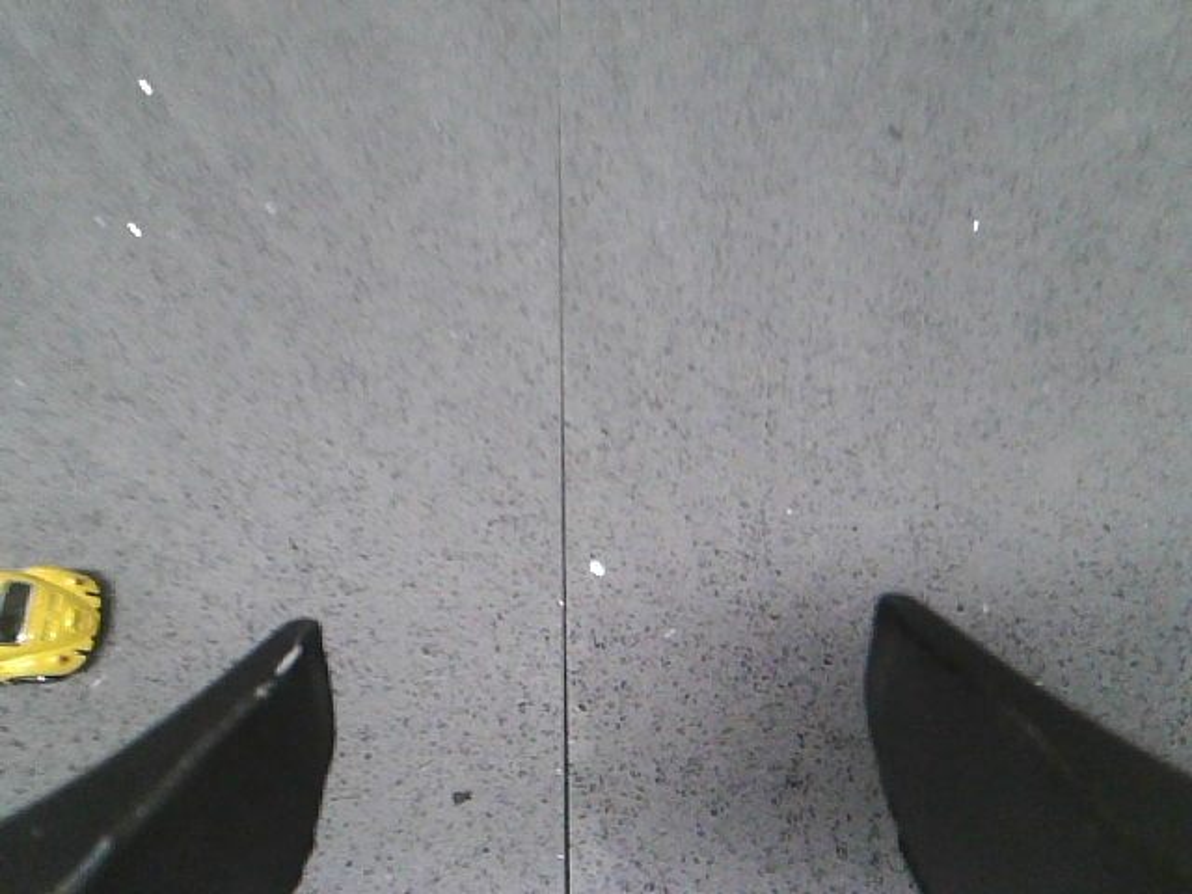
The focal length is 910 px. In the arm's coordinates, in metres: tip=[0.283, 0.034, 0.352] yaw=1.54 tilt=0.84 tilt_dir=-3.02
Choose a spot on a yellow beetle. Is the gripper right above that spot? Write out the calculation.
Yellow beetle: pixel (47, 604)
Where the gripper would land: (728, 814)
Gap right in the picture ~ -0.268 m
Gap up in the picture ~ 0.085 m
Picture right, in the arm's axes = (cos(yaw), sin(yaw)) = (cos(1.54), sin(1.54)) = (0.031, 1.000)
Picture up, in the arm's axes = (-sin(yaw), cos(yaw)) = (-1.000, 0.031)
Move = gap right * picture right + gap up * picture up = -0.268 * (0.031, 1.000) + 0.085 * (-1.000, 0.031) = (-0.093, -0.265) m
Goal = tip + move = (0.283, 0.034) + (-0.093, -0.265) = (0.190, -0.231) m
Distance to move = sqrt((-0.093)**2 + (-0.265)**2) = 0.281 m
Lined up (within 0.02 m)? 0.281 >= 0.02, so no
